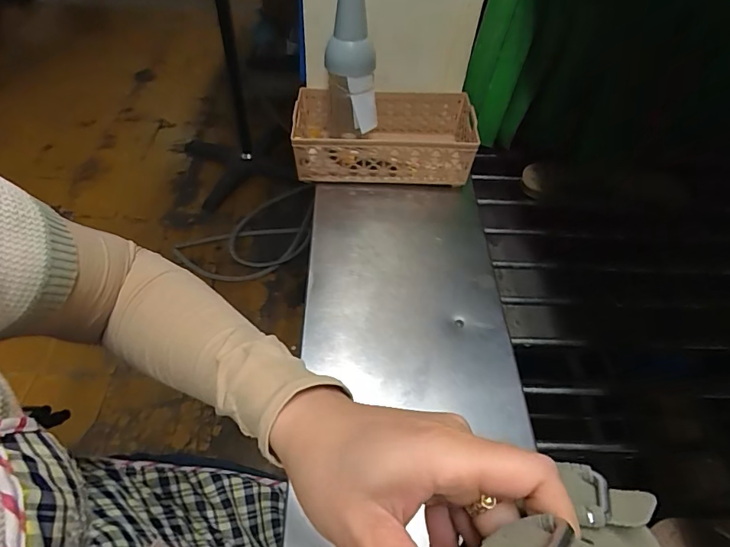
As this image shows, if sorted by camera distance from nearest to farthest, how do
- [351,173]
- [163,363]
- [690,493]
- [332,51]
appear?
[163,363] → [690,493] → [332,51] → [351,173]

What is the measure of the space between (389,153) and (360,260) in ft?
0.567

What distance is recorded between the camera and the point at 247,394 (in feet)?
0.779

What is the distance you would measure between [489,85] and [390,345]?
1.390 ft

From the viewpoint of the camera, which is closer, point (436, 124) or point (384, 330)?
point (384, 330)

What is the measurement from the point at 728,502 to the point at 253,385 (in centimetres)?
53.5

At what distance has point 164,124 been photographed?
2.085m

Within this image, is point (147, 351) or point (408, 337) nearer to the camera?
point (147, 351)

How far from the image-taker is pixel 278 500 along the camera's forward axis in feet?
1.601

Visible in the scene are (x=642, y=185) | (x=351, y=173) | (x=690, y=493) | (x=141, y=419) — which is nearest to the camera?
(x=690, y=493)

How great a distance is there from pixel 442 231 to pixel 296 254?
1.034 meters

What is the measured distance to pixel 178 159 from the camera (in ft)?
6.440

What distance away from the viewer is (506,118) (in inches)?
28.91

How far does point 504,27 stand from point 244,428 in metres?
0.650

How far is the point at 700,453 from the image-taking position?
1.641ft

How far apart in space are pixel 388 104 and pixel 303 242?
99.4 cm

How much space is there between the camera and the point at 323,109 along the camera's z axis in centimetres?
72.2

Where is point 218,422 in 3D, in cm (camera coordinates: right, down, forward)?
(-41.7, 42.3, 128.6)

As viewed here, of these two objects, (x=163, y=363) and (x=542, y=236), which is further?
(x=542, y=236)

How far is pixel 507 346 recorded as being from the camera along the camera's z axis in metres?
0.517

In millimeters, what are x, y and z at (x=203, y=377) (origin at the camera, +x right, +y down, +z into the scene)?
(-95, 61, 266)

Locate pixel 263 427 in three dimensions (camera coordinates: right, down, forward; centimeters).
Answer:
(-5.0, 7.5, 22.2)

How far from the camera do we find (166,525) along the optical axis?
0.410 m
